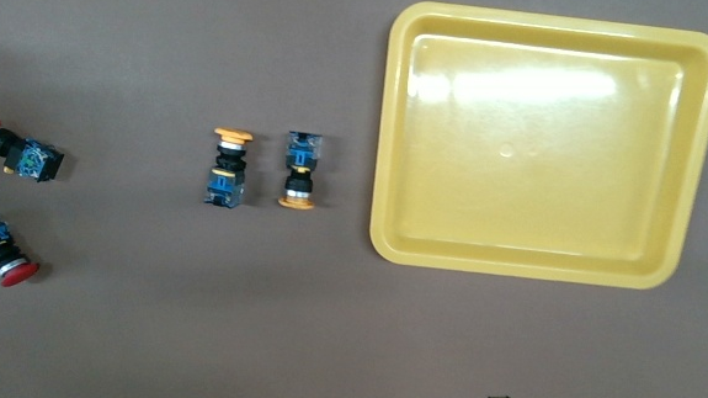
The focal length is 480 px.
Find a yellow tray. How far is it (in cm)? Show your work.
Location: (549, 254)
Endpoints: (379, 129), (702, 165)
Apparent span = √((702 − 379)² + (165 − 129)²) = 325 px
Actual span ≈ 33.3 cm
Depth = focal length × actual span ÷ apparent span = 480 × 33.3 ÷ 325 = 49.2 cm
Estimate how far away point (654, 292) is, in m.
0.539
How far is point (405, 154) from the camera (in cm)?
51.4
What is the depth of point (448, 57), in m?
0.492
